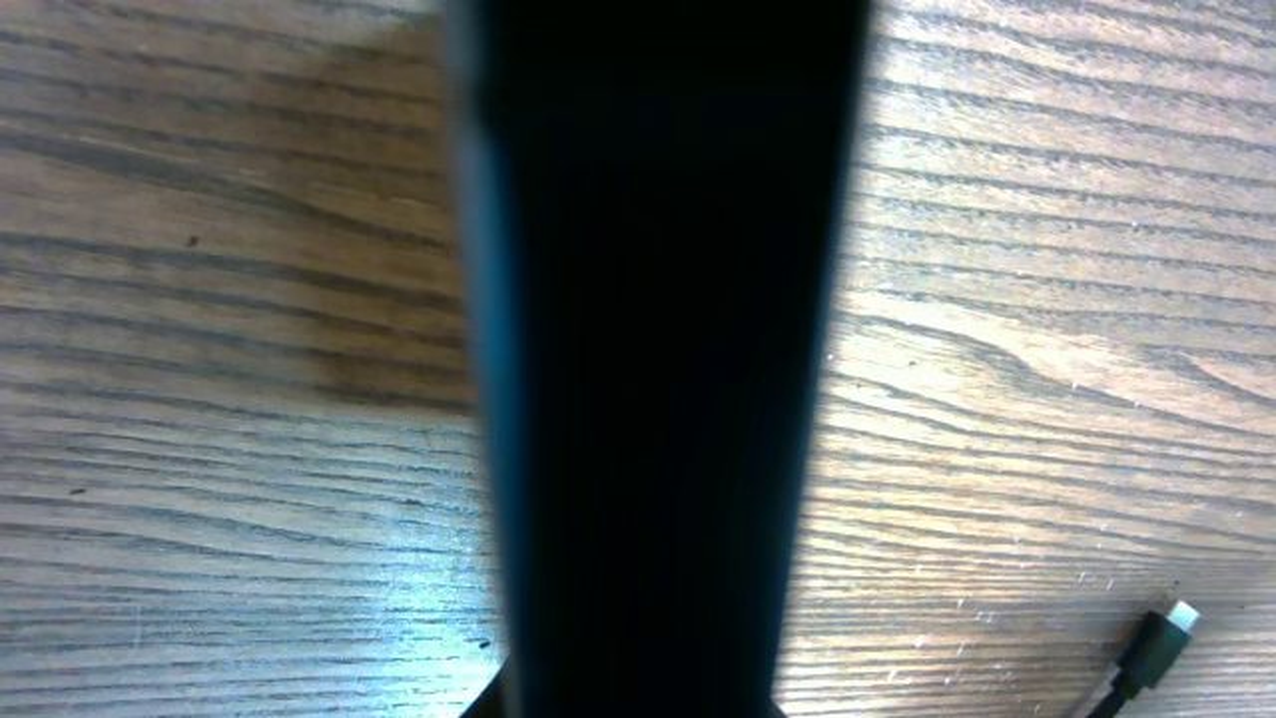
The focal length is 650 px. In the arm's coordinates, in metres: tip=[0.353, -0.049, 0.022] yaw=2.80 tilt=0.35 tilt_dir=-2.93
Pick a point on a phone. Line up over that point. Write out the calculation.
Phone: at (658, 359)
Spot straight below the gripper: (584, 489)
Gap right in the image ≈ 0.014 m
Gap up in the image ≈ 0.025 m
Image right, in the arm's axes = (cos(yaw), sin(yaw)) = (cos(2.80), sin(2.80)) = (-0.942, 0.335)
Image up, in the arm's axes = (-sin(yaw), cos(yaw)) = (-0.335, -0.942)
Move = gap right × image right + gap up × image up = 0.014 × (-0.942, 0.335) + 0.025 × (-0.335, -0.942) = (-0.022, -0.019) m
New position = tip + move = (0.353, -0.049) + (-0.022, -0.019) = (0.331, -0.068) m
Length of the move = √((-0.022)² + (-0.019)²) = 0.029 m
Already lined up (within 0.02 m)? 0.029 ≥ 0.02, so no
